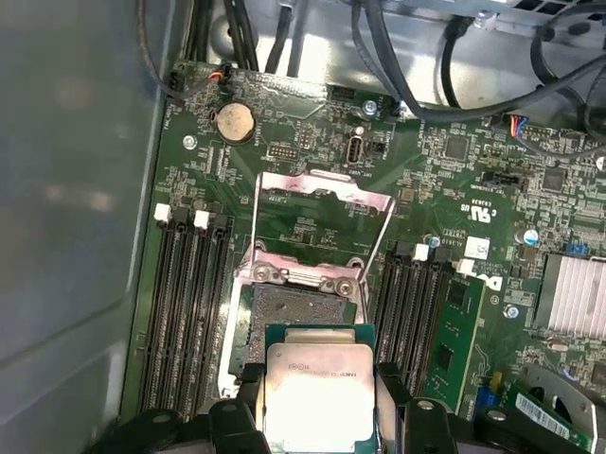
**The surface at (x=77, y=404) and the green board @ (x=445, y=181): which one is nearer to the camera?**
The surface at (x=77, y=404)

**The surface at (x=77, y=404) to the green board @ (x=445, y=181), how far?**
218mm

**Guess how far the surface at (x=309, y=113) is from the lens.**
207mm

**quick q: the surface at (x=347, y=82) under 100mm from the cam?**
No

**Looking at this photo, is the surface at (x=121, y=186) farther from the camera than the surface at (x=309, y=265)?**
No

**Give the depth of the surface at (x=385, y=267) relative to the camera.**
208mm

